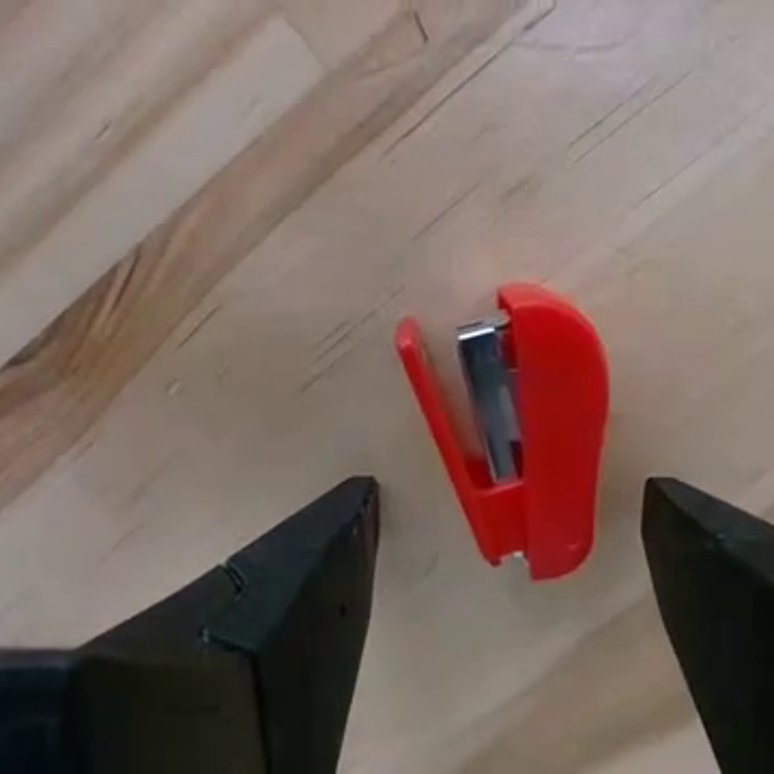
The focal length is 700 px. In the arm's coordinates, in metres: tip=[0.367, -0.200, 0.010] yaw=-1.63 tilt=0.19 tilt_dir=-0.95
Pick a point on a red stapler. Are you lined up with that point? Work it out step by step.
Red stapler: pixel (519, 428)
Going straight down, the gripper lands at: (507, 514)
Offset right in the picture ≈ -0.003 m
Offset up in the picture ≈ 0.018 m
Picture right, in the arm's axes = (cos(yaw), sin(yaw)) = (cos(-1.63), sin(-1.63)) = (-0.059, -0.998)
Picture up, in the arm's axes = (-sin(yaw), cos(yaw)) = (0.998, -0.059)
Move = offset right × picture right + offset up × picture up = -0.003 × (-0.059, -0.998) + 0.018 × (0.998, -0.059) = (0.018, 0.002) m
Target = tip + move = (0.367, -0.200) + (0.018, 0.002) = (0.385, -0.198) m
Distance to move = √(0.018² + 0.002²) = 0.018 m
Lined up (within 0.02 m)? 0.018 < 0.02, so yes
